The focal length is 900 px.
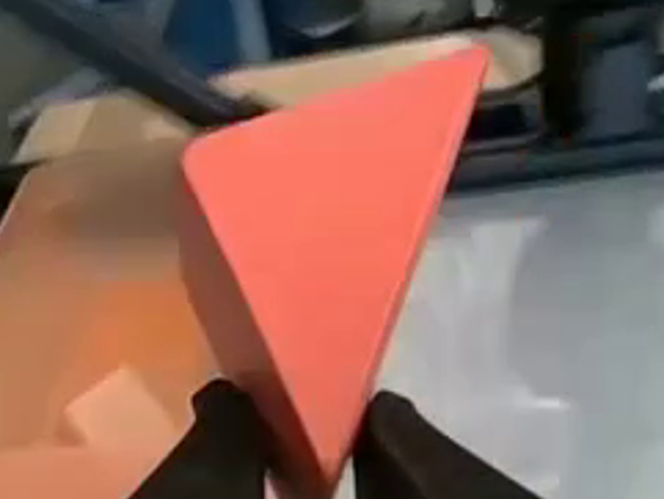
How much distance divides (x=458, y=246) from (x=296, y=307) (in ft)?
1.089

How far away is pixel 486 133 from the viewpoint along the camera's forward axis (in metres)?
0.458

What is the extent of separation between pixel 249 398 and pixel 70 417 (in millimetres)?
268

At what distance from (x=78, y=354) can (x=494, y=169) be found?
21.3 centimetres

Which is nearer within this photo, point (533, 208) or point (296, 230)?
point (296, 230)

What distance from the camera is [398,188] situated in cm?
10.0

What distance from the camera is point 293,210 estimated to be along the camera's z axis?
0.097 m

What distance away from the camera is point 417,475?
0.272 feet

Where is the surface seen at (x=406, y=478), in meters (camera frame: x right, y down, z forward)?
(0.007, 0.021, 0.083)

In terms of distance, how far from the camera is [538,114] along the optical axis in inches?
17.57

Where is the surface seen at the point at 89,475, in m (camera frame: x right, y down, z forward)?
(-0.075, 0.070, 0.267)

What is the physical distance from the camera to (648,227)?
1.333 ft

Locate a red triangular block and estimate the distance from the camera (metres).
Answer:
(323, 252), 0.095 metres

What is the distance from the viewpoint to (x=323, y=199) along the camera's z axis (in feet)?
0.322

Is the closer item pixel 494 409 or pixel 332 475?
pixel 332 475

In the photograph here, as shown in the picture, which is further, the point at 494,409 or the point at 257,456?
the point at 494,409

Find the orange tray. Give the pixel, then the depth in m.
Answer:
[48,373], 0.352 m

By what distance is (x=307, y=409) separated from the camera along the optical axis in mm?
86
